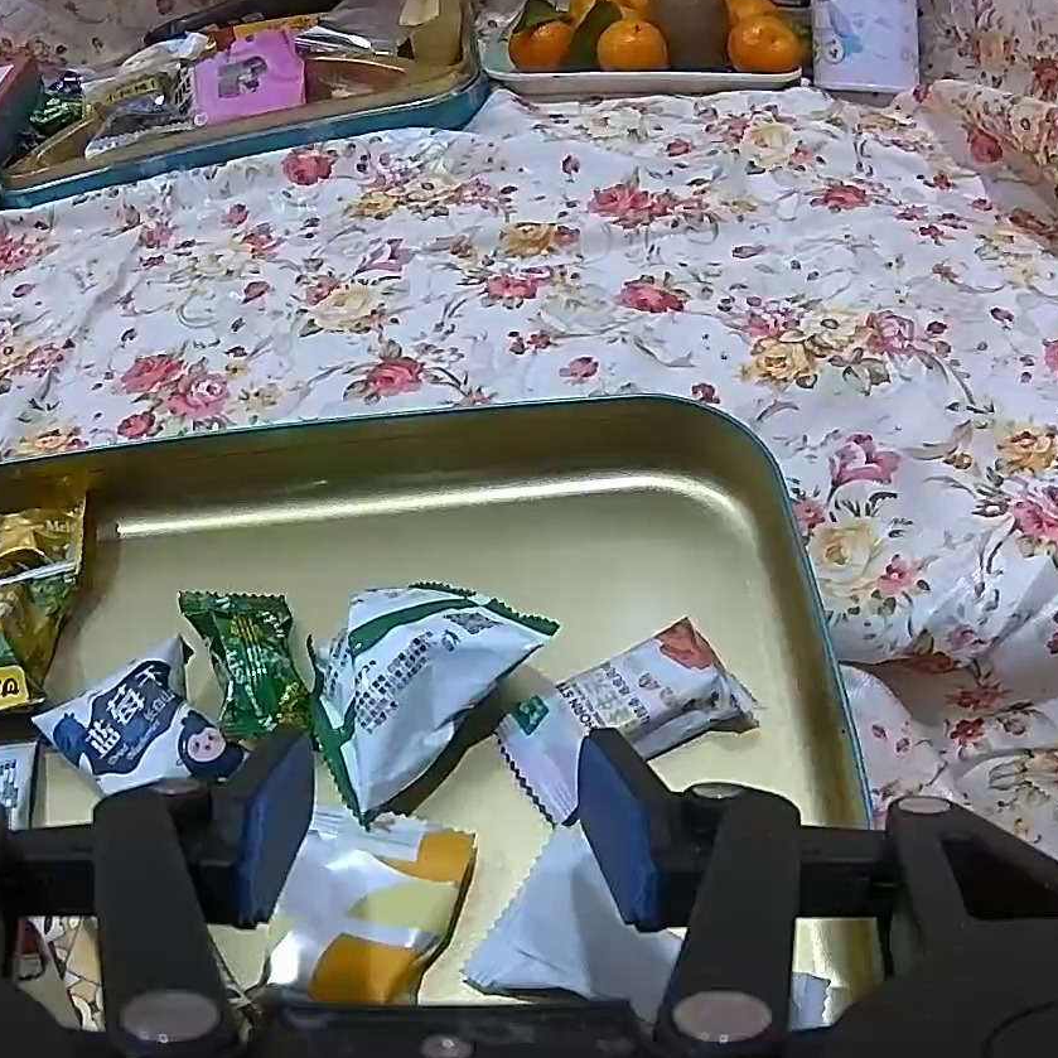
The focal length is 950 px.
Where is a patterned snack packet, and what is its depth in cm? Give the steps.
Position in the image: (663, 694)
Opposite edges: (516, 776), (724, 668)
Size in the image = sqrt((724 - 516)^2 + (776 - 668)^2) = 234 px
Real size ≈ 6.0 cm
Distance = focal length * real size / size in the image = 950 * 6.0 / 234 = 24.4 cm
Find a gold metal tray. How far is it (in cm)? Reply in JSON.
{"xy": [621, 517], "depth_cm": 28.7}
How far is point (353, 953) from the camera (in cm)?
20.0
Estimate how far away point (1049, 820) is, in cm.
27.0
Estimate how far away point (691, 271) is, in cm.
37.0
